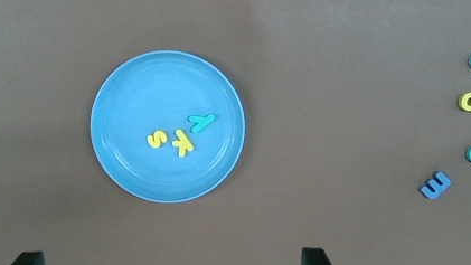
* **depth at the blue plate at (168, 128):** 22.6 inches.
* **estimated width of the blue plate at (168, 128):** 7.8 inches.
